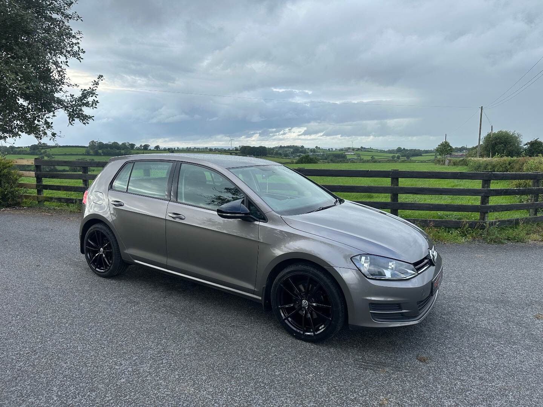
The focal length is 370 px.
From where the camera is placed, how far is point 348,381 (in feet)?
9.07

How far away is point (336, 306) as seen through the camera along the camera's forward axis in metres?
3.11

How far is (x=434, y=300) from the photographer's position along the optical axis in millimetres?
3486

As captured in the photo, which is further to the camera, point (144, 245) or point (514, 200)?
point (514, 200)

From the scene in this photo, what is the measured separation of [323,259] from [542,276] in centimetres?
395

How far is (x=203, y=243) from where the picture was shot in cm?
385

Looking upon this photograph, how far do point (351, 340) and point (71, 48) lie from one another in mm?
14044

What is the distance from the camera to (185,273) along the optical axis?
4.08m

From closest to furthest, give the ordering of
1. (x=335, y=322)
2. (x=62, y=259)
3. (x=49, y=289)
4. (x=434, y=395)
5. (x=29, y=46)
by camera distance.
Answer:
(x=434, y=395) < (x=335, y=322) < (x=49, y=289) < (x=62, y=259) < (x=29, y=46)

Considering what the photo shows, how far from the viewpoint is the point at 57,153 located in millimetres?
12328

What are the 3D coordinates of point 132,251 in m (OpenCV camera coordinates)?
(-1.68, 0.58, 4.54)

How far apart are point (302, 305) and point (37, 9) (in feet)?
46.7

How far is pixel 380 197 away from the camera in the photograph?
22.2 metres

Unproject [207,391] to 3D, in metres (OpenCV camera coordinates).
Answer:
(-0.45, 1.32, 2.62)

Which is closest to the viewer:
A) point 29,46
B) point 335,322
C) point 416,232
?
point 335,322

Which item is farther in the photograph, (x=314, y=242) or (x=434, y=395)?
(x=314, y=242)

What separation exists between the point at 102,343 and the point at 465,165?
65.0m

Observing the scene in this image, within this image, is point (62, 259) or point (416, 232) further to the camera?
point (62, 259)

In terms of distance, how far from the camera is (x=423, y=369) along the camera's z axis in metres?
2.93

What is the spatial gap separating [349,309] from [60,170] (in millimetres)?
10678

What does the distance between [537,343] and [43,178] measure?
1249cm

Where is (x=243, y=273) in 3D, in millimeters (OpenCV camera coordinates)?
(-277, 681, 3639)

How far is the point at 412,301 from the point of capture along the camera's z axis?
306 centimetres
